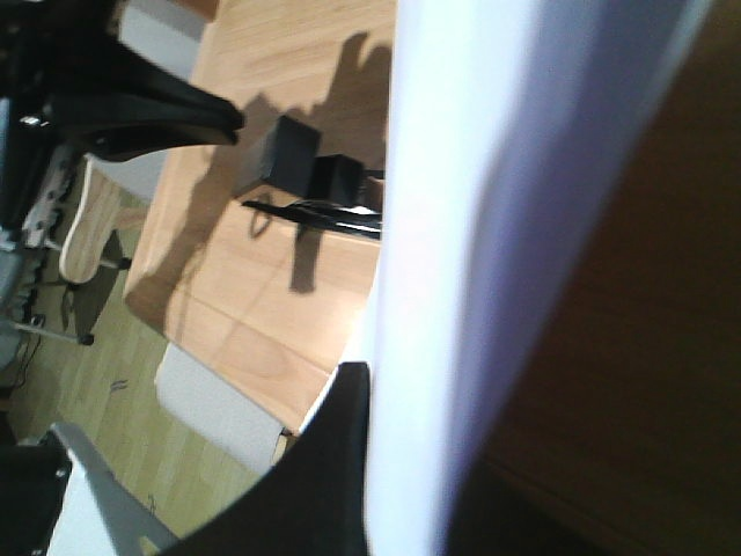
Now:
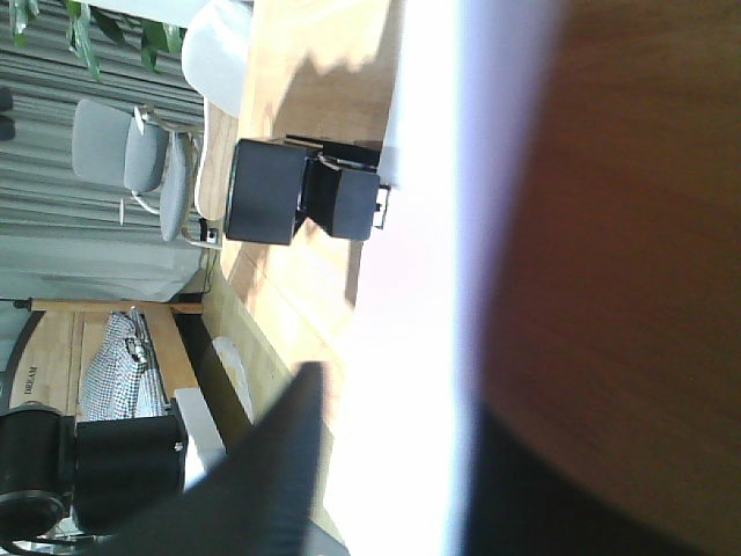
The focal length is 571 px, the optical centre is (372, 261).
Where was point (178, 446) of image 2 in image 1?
[61, 475]
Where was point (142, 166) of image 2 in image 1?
out of view
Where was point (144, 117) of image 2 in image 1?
out of view
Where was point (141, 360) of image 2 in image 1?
out of view
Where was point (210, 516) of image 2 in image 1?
on the gripper
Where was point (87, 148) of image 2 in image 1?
out of view
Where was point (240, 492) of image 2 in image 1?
on the gripper
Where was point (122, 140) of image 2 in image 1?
out of view
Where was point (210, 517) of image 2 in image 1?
on the gripper
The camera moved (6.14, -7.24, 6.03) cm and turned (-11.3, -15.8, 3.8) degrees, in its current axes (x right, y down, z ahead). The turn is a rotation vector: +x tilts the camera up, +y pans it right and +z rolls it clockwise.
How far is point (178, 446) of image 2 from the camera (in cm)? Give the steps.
Match in image 1: (61, 475)
Lens distortion: small
With the camera's turn undone = (61, 475) rotated by (11.3, 15.8, -3.8) degrees = (262, 352)
Parallax in y = 352 - 446 = -94 px
Pixels from centre = 352 - 261 = 91 px
Depth = (focal length * move down - pixels from centre * move ahead) / parallax = (571 * (-7.24) - 91 * 6.03) / (-94) = (-4134.04 - 548.73) / (-94) = -4682.77 / (-94) = 49.8 cm
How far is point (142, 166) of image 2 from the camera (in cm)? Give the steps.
Match in image 1: out of view, so can't triangulate
Estimated depth: about 227.2 cm
